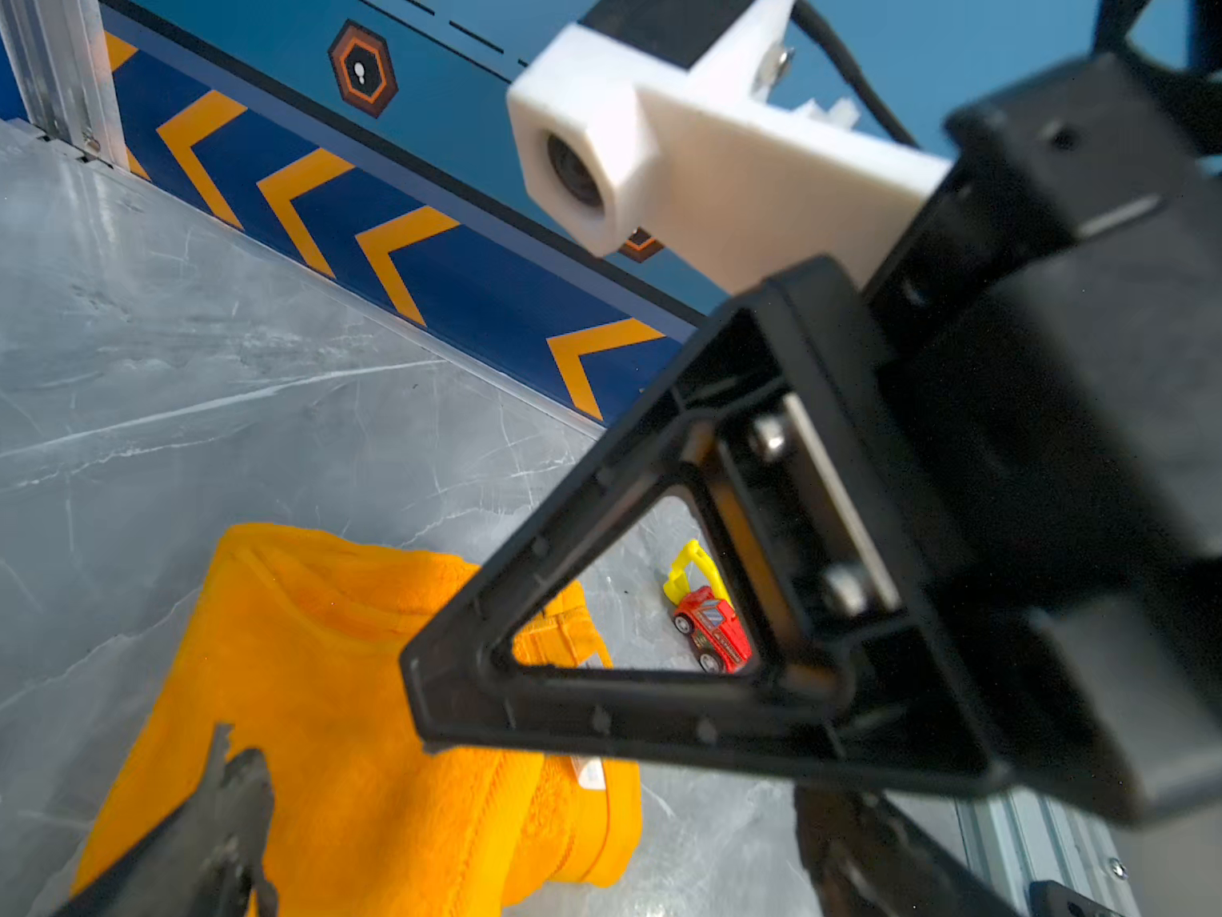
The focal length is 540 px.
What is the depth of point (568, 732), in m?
0.083
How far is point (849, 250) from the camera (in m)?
0.092
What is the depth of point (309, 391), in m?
0.309
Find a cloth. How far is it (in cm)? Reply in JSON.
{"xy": [408, 842], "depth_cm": 14.7}
